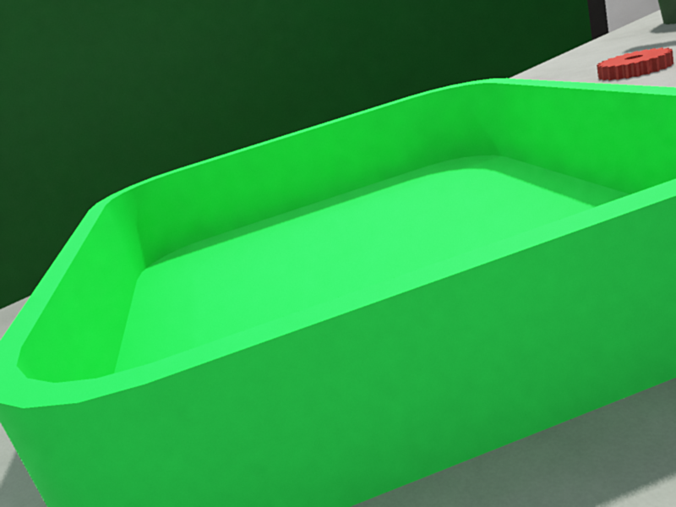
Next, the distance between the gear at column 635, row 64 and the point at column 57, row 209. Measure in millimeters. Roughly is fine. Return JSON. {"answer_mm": 483}
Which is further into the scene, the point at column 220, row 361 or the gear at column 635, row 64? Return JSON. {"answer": "gear at column 635, row 64"}
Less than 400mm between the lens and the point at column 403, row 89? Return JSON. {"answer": false}
